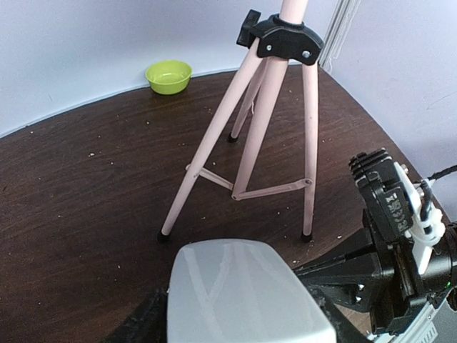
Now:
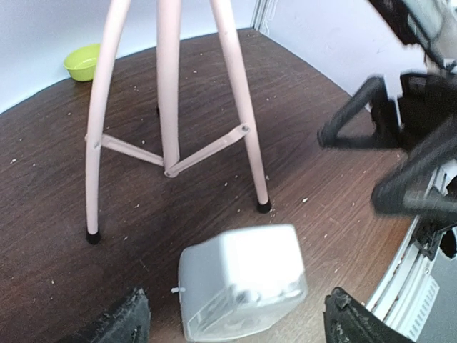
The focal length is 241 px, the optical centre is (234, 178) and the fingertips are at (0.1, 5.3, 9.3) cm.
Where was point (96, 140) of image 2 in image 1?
[196, 171]
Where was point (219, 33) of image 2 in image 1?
[305, 116]
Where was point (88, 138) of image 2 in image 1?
[190, 168]
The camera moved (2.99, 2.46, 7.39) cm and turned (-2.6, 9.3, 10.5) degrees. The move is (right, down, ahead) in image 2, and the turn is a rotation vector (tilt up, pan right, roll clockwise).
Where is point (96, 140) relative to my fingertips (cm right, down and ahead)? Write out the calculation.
Same point in image 1: (196, 171)
Lens distortion: too large to triangulate
Estimated depth ≈ 17.4 cm
Right of the camera ≈ -11.4 cm
Down from the camera ≈ -3.2 cm
Offset = (right, down, depth) - fingertips = (-11.4, -3.2, 17.4) - (0.1, 5.3, 9.3) = (-11.5, -8.5, 8.1) cm
Between the fingers? no
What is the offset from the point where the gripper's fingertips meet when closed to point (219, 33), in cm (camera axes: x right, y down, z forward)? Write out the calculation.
Same point in image 1: (305, 116)
Lens distortion: too large to triangulate
Estimated depth ≈ 15.1 cm
Right of the camera ≈ -1.1 cm
Down from the camera ≈ -10.4 cm
Offset = (right, down, depth) - fingertips = (-1.1, -10.4, 15.1) - (0.1, 5.3, 9.3) = (-1.2, -15.7, 5.8) cm
Between the fingers? no
